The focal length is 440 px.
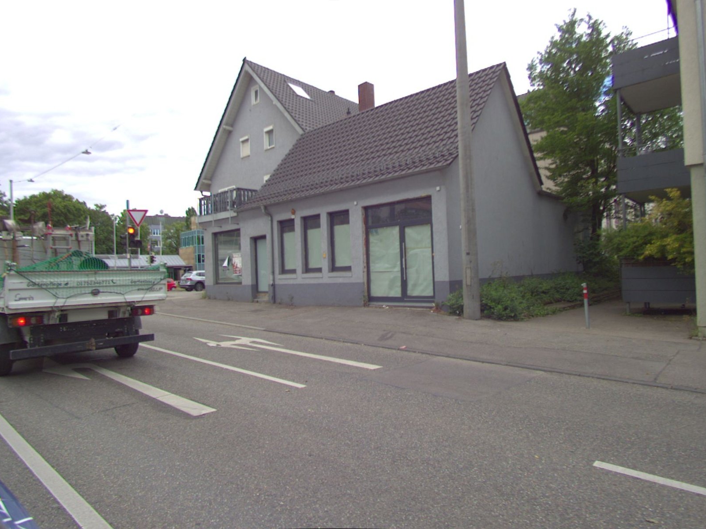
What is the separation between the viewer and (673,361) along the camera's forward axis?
6.58 m

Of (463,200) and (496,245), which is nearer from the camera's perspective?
(463,200)

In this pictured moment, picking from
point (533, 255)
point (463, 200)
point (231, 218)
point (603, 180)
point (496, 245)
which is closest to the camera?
point (463, 200)

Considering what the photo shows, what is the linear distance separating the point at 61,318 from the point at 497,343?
7.01 m

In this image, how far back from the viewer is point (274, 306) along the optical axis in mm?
15682

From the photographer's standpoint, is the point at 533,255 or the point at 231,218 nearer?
the point at 533,255

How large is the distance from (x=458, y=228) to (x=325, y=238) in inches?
171

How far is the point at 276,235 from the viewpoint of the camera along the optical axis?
15.7 meters

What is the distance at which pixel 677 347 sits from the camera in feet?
24.3

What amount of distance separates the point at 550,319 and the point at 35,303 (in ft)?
35.9

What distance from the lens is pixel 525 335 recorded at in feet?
28.9

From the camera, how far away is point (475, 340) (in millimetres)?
8398

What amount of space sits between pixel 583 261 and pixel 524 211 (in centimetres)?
410

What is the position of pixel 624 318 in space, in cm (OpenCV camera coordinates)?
(736, 143, 1225)

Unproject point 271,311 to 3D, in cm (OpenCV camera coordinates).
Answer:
(-274, 154, 1462)

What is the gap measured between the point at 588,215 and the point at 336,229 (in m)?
14.0

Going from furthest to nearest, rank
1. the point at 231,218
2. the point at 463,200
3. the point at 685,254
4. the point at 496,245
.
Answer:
the point at 231,218 → the point at 496,245 → the point at 685,254 → the point at 463,200

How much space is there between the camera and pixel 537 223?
16173 millimetres

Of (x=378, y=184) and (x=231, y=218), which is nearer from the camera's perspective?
(x=378, y=184)

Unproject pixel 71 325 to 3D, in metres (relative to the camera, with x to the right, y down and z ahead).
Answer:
(-3.99, 0.84, 6.09)

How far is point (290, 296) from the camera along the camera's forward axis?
15166 millimetres

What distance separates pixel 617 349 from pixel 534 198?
9.41 meters

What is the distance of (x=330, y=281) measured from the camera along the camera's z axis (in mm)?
13883
